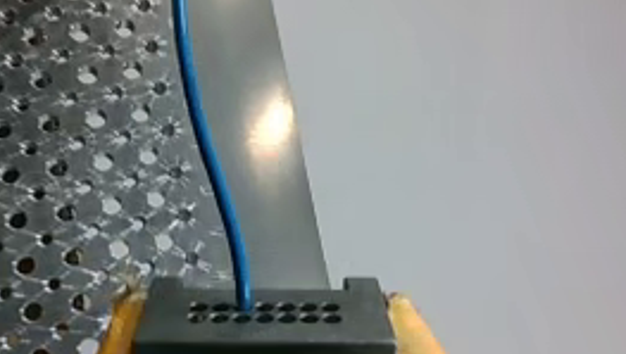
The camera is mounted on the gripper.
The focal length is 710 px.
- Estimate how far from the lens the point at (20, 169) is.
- 30.0 centimetres, roughly.
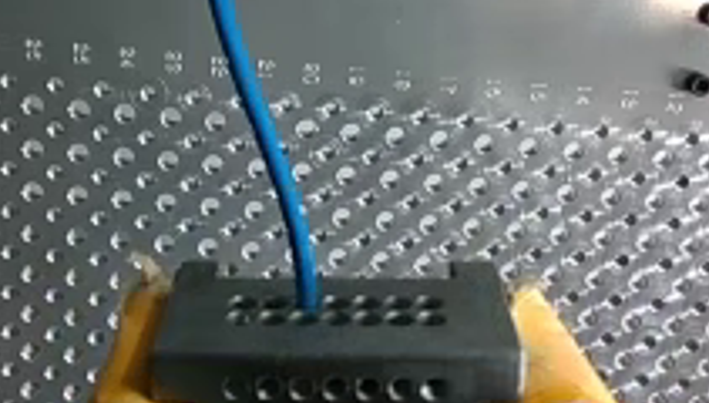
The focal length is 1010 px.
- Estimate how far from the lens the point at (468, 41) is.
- 43.5 centimetres, roughly.
